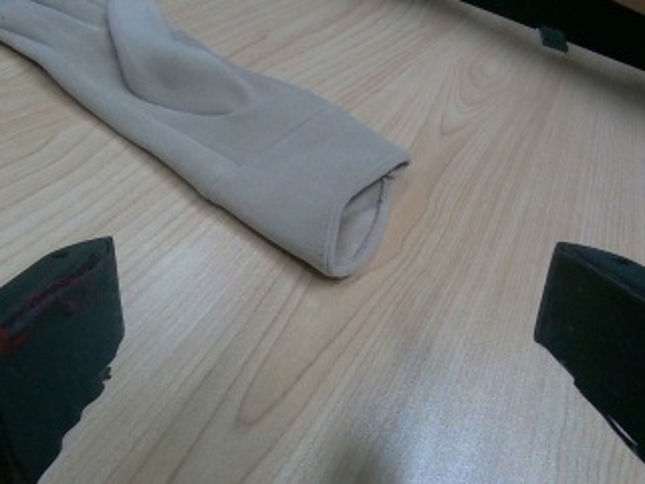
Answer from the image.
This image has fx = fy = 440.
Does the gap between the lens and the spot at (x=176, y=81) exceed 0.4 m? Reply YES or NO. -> NO.
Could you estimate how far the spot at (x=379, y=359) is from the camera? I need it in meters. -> 0.14 m.
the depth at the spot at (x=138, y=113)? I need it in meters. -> 0.19 m.
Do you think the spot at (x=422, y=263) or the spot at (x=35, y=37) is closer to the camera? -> The spot at (x=422, y=263).
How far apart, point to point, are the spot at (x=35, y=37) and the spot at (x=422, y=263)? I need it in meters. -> 0.21 m.
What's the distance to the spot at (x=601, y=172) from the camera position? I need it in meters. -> 0.25 m.
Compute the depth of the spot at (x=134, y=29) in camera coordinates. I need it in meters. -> 0.21 m.
